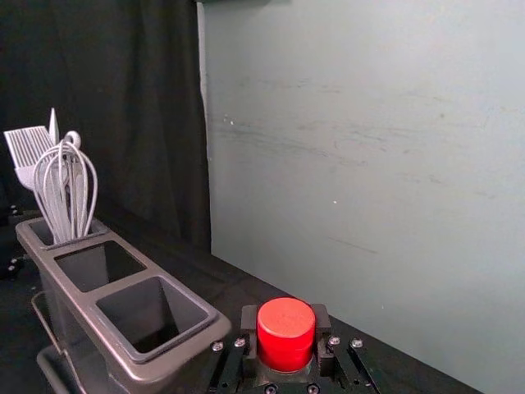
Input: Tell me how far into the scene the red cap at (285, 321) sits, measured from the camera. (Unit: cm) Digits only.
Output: 13.3
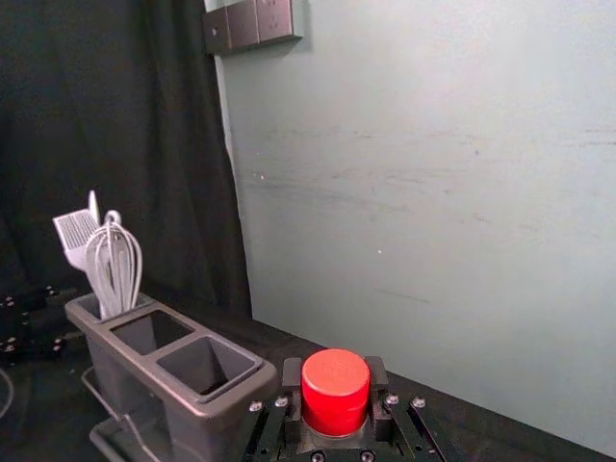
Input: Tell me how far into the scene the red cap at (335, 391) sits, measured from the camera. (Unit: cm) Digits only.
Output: 12.6
